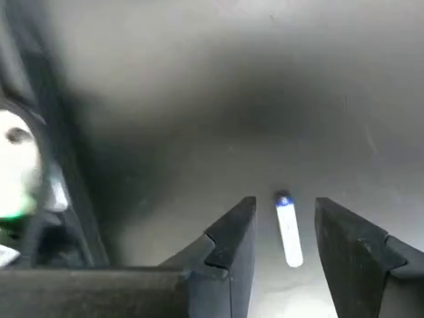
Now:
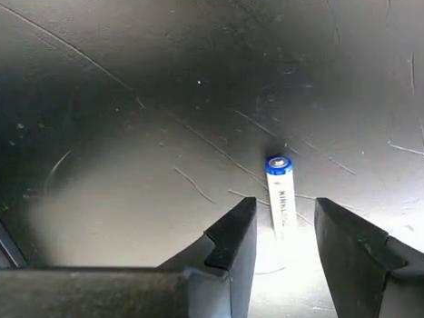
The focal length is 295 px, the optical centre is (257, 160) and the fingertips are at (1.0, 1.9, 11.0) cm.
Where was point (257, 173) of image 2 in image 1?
[270, 208]
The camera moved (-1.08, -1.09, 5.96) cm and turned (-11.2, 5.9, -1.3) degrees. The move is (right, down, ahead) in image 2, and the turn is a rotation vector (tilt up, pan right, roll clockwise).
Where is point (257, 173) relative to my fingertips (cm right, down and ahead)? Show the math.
Match in image 1: (270, 208)
Lens distortion: small
Corrected for the turn = (270, 208) rotated by (11.2, -5.9, 1.3) degrees = (239, 150)
Disparity in y = 150 - 173 = -23 px
Pixels from centre = 150 - 160 = -10 px
Depth = (focal length × move down - pixels from centre × move ahead) / disparity = (295 × (-1.09) - (-10) × 5.96) / (-23) = (-321.55 - (-59.6)) / (-23) = -261.95 / (-23) = 11.4 cm
Right of the camera = (x - centre x) × depth / focal length = (257 - 257) × 11.4 / 295 = 0.0 cm
Down from the camera = (y - centre y) × depth / focal length = (173 - 160) × 11.4 / 295 = 0.5 cm
From the fingertips = (right, down, depth) - fingertips = (0.0, 0.5, 11.4) - (1.0, 1.9, 11.0) = (-1.0, -1.4, 0.4) cm
Would closing now pinch that exact spot? maybe
